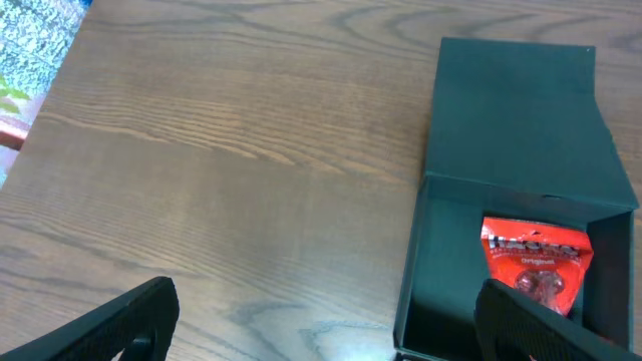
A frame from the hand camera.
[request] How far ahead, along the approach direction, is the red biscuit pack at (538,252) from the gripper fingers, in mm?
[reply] Around 214 millimeters to go.
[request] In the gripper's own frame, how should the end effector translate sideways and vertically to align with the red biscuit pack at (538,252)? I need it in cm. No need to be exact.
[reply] Move the gripper 24 centimeters to the right and 15 centimeters down.
